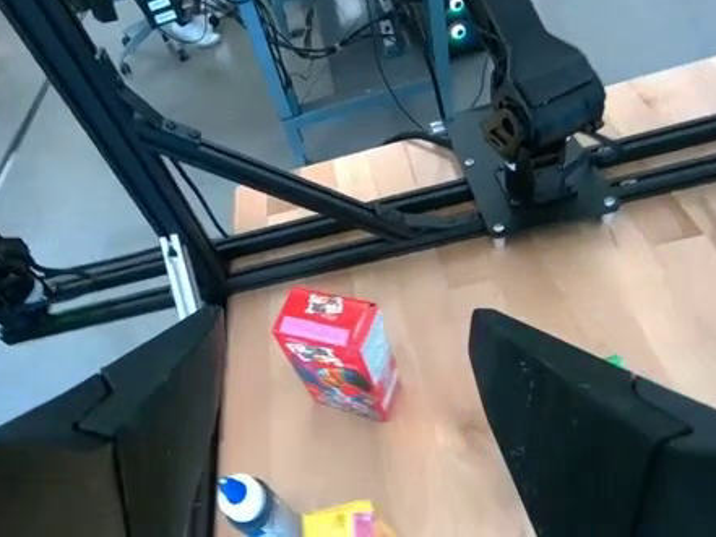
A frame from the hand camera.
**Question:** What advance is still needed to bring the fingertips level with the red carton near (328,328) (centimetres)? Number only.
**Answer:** 24.0

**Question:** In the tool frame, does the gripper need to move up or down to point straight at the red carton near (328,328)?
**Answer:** down

